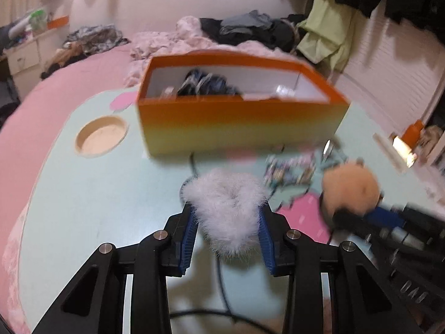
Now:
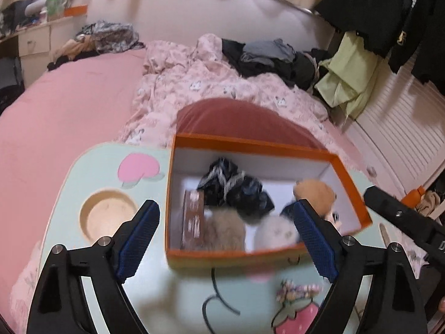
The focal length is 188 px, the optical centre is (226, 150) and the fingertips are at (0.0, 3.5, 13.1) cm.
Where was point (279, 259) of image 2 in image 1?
[260, 144]
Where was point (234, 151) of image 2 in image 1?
[205, 64]
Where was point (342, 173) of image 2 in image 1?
[311, 76]
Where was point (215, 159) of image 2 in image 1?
[188, 72]
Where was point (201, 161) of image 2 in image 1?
[177, 78]
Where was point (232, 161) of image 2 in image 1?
[202, 70]
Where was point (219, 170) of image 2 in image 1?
[191, 77]
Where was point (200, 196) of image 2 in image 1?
[174, 90]
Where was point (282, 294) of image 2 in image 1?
[268, 175]
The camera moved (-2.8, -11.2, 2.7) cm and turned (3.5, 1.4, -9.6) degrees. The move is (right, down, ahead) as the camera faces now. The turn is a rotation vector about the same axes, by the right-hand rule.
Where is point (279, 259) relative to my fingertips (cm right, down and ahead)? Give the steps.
In image 1: (260, 144)
Lens distortion: too large to triangulate
Depth ≈ 17.6 cm
Right of the camera ≈ 5.8 cm
Down from the camera ≈ 11.9 cm
From the fingertips = (right, down, depth) - fingertips = (5.8, 11.9, 17.6) - (0.0, 3.5, 13.1) = (5.8, 8.4, 4.5) cm
Between the fingers? no
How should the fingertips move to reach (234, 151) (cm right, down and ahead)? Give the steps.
In image 1: (205, 64)
Lens distortion: too large to triangulate
Depth ≈ 22.2 cm
Right of the camera = (x - centre x) × depth / focal length = (234 - 226) × 22.2 / 188 = 0.9 cm
Down from the camera = (y - centre y) × depth / focal length = (151 - 150) × 22.2 / 188 = 0.1 cm
From the fingertips = (right, down, depth) - fingertips = (0.9, 0.1, 22.2) - (0.0, 3.5, 13.1) = (0.9, -3.4, 9.1) cm
Between the fingers? no
